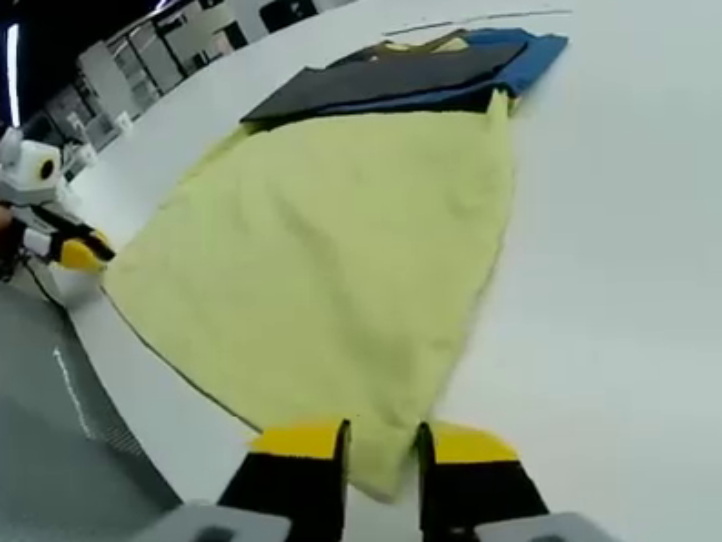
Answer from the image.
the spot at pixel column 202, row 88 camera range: 99.4 centimetres
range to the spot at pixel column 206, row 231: 28.4 centimetres
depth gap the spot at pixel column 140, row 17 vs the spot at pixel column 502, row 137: 395.9 centimetres
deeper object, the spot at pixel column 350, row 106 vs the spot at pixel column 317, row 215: the spot at pixel column 350, row 106
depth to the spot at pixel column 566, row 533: 5.0 centimetres
